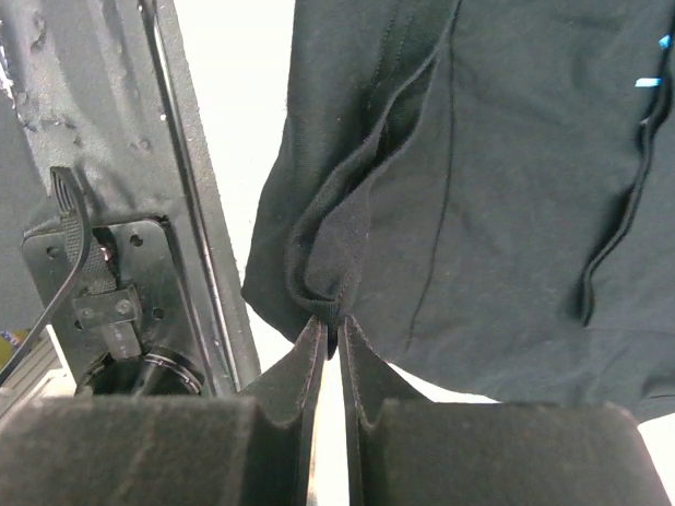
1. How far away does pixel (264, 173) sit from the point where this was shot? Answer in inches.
about 8 in
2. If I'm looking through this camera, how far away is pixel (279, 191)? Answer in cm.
about 19 cm
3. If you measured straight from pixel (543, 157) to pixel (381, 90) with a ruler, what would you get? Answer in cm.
about 9 cm
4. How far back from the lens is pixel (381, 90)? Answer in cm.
about 18 cm
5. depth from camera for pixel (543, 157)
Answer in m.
about 0.21 m
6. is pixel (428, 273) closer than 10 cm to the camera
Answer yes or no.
no
